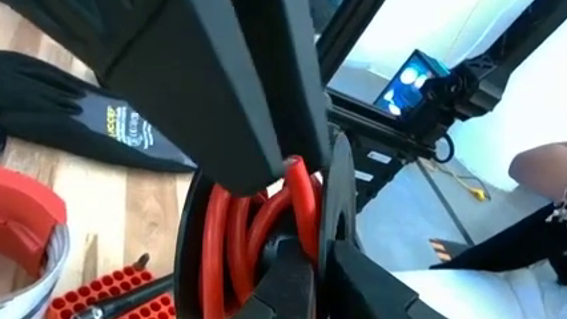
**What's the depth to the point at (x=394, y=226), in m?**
2.09 metres

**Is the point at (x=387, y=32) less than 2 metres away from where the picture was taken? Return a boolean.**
False

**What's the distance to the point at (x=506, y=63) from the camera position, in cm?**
66 centimetres

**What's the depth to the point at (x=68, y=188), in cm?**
31 centimetres

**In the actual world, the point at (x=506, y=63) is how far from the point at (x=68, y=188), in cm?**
63 centimetres

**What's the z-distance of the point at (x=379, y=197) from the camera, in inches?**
88 inches

